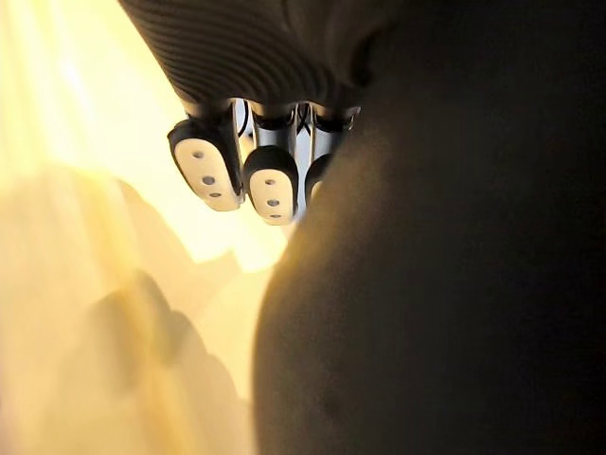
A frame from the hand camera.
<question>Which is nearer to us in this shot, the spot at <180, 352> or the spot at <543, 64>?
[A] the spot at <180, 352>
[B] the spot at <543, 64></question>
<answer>[B] the spot at <543, 64></answer>
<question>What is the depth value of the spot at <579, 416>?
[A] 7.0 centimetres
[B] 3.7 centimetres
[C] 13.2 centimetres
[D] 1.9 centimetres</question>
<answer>[B] 3.7 centimetres</answer>
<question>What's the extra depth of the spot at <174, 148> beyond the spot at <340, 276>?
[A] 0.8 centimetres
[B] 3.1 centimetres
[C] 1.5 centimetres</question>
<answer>[B] 3.1 centimetres</answer>
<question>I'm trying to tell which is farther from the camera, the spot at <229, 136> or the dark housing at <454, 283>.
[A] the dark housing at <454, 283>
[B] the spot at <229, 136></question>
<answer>[B] the spot at <229, 136></answer>
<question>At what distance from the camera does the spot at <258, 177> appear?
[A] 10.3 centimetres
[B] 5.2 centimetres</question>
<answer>[A] 10.3 centimetres</answer>
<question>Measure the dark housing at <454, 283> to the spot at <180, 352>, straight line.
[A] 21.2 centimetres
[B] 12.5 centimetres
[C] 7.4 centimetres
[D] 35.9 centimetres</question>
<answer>[B] 12.5 centimetres</answer>
